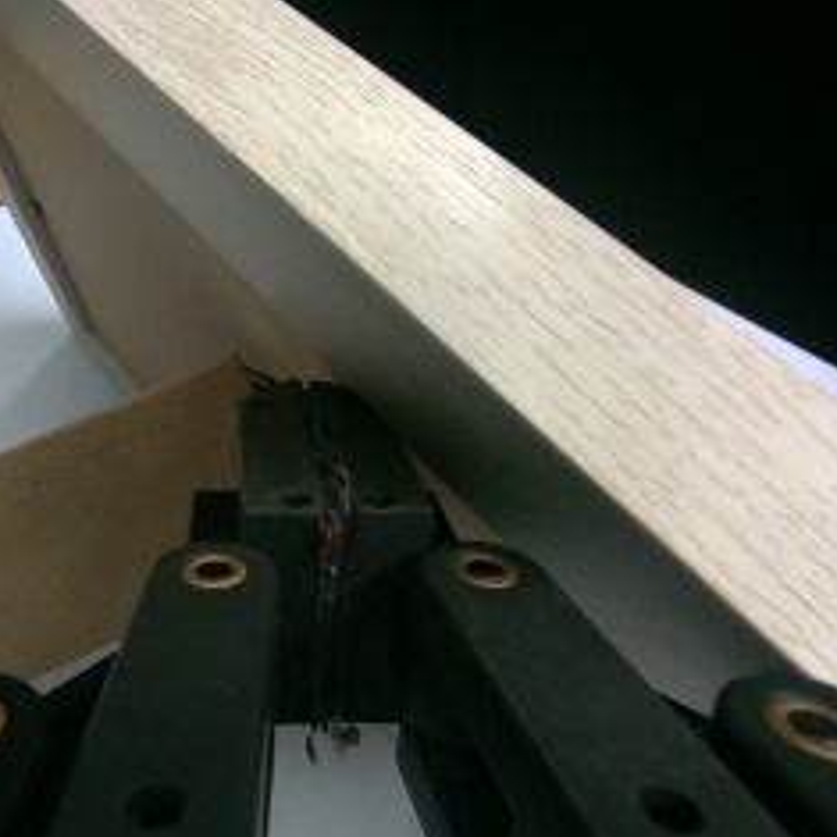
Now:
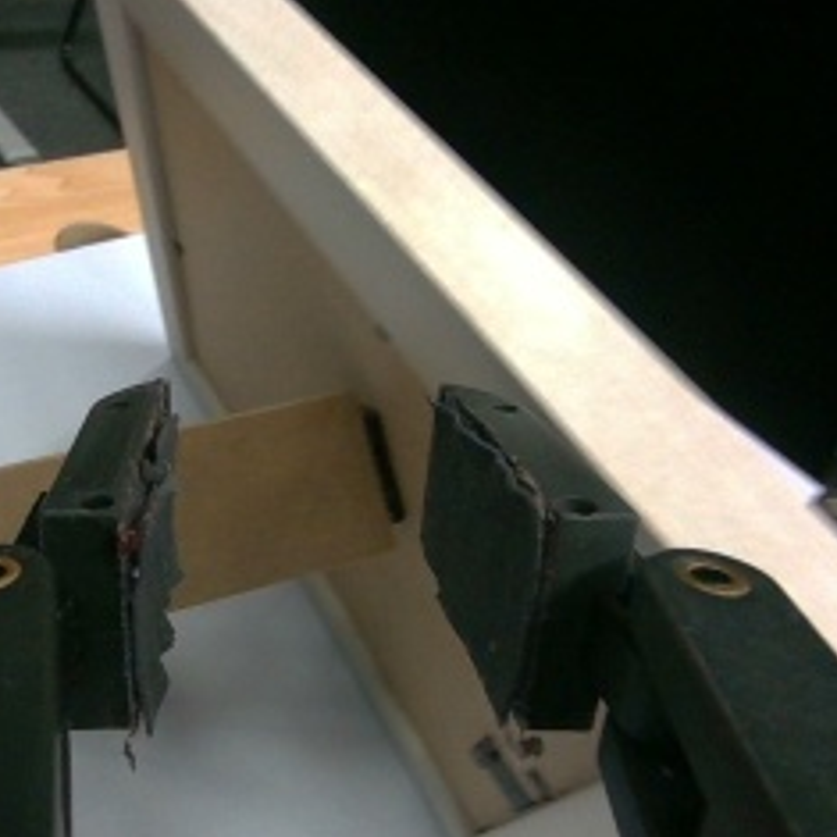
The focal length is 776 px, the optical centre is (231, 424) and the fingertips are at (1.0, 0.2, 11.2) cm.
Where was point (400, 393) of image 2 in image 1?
[279, 347]
